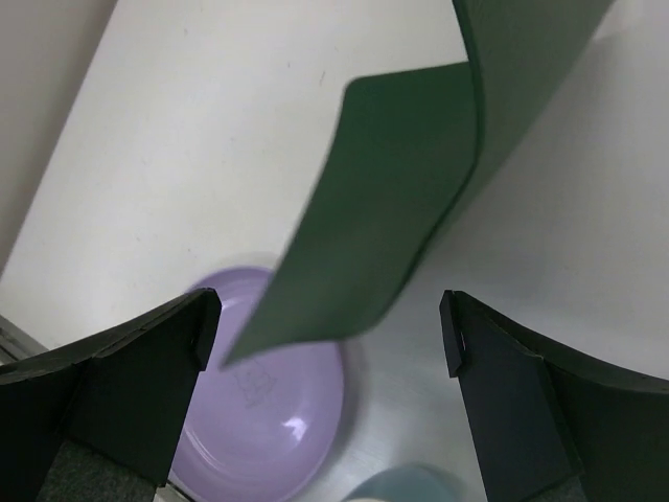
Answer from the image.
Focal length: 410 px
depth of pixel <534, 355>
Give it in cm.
9 cm, roughly.
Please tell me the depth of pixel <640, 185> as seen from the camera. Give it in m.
The camera is 0.28 m from pixel <640, 185>.
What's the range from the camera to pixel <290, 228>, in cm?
The camera is 38 cm from pixel <290, 228>.
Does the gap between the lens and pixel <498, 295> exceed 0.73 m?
no
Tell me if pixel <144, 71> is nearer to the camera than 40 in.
yes
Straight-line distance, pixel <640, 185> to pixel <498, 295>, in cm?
I'd say 12 cm.
